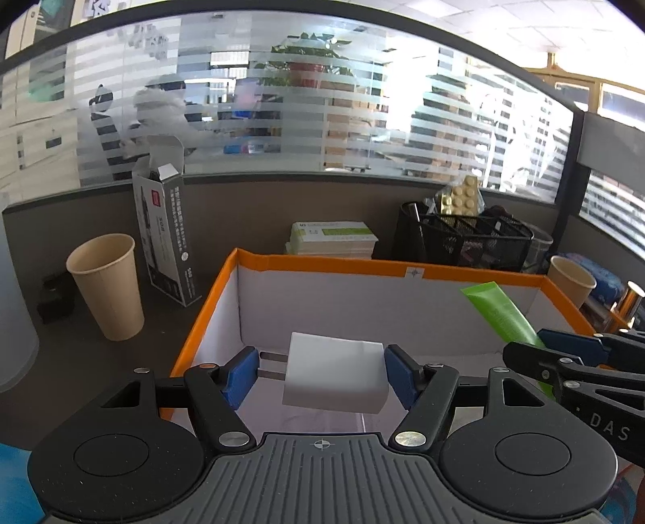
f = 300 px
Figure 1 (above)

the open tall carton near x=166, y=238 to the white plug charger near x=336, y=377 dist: 23cm
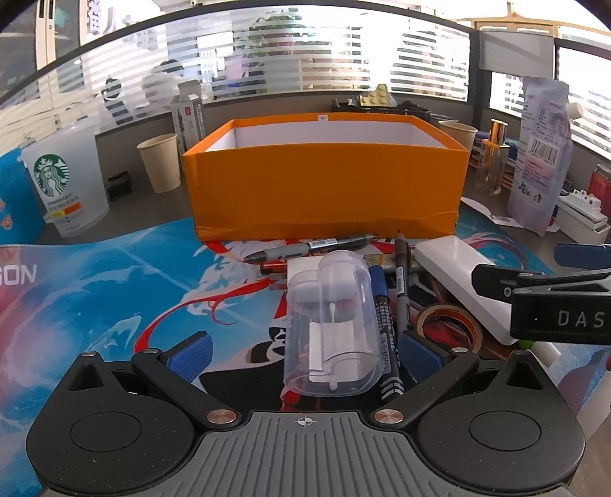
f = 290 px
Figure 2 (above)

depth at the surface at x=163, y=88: 44cm
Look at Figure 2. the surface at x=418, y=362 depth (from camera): 11cm
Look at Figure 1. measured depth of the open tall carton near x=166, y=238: 27cm
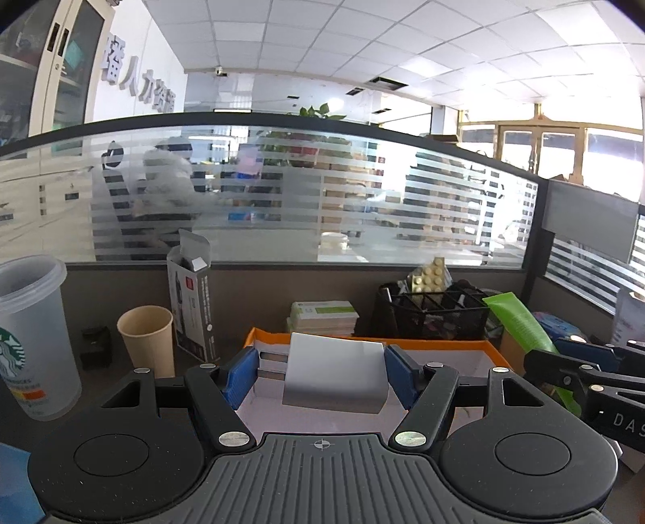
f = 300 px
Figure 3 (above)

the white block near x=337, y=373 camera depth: 13cm
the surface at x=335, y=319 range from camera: 44cm
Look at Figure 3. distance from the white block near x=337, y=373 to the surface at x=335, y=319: 31cm
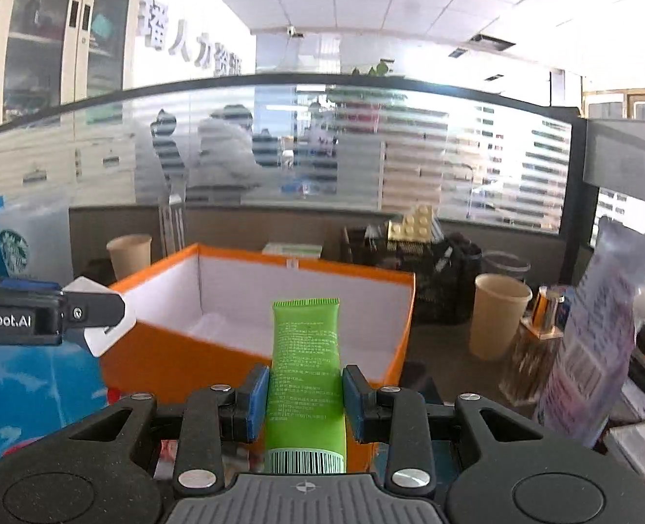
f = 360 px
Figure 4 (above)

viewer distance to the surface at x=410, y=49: 445cm
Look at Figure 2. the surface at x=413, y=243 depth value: 28cm
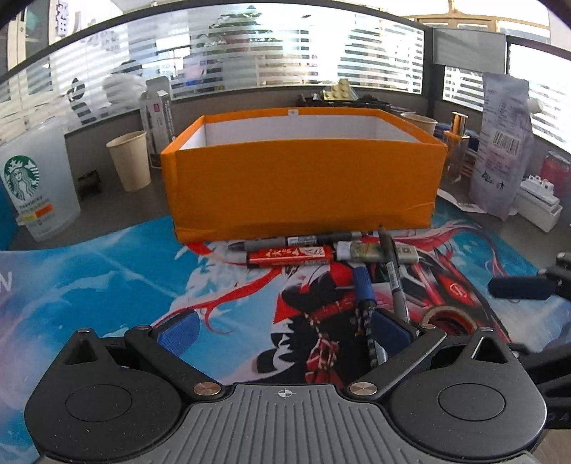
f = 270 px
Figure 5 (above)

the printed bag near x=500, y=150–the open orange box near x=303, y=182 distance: 30cm
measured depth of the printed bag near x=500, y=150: 27cm
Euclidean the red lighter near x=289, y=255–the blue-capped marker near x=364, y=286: 7cm
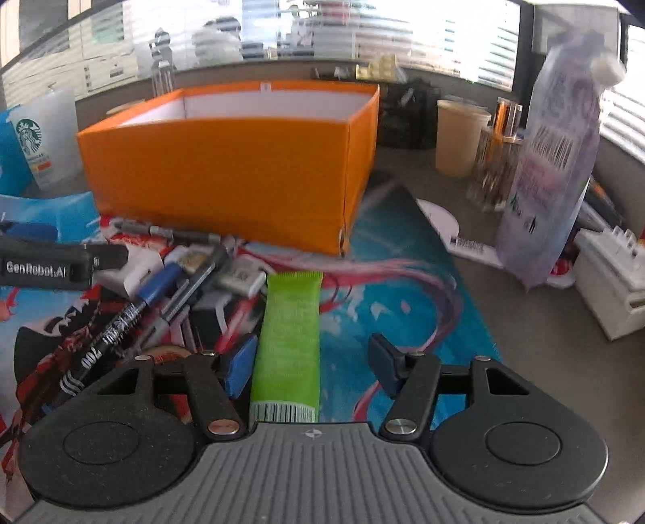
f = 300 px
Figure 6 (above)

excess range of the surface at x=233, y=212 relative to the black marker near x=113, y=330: 6cm
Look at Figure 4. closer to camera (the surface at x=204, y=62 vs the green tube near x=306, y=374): The green tube near x=306, y=374
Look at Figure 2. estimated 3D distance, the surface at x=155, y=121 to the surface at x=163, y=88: 7cm
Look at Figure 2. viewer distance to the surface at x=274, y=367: 18cm
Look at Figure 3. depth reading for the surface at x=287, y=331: 46cm
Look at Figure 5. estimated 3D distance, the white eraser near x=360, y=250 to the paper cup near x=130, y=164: 38cm
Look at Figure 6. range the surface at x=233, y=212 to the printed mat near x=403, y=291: 14cm
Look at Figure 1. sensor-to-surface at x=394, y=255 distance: 37cm
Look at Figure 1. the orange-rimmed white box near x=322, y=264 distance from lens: 22cm
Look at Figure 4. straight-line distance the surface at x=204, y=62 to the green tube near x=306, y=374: 356cm
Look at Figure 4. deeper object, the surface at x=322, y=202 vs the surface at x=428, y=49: The surface at x=428, y=49
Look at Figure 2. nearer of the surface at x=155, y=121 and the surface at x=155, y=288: The surface at x=155, y=288
